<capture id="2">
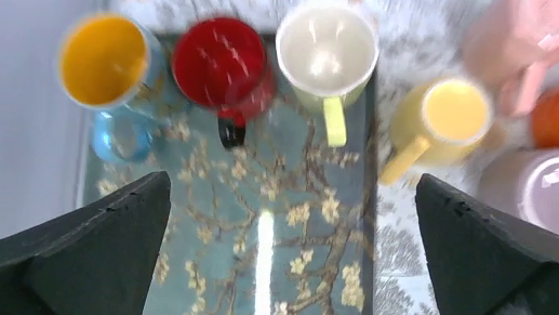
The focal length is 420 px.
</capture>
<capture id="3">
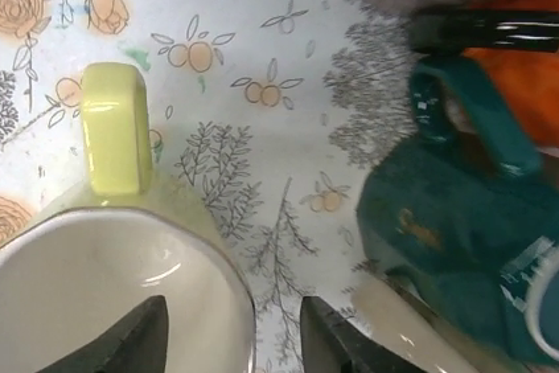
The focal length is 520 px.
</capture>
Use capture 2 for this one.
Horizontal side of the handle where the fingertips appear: left
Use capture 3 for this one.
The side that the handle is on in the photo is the left.
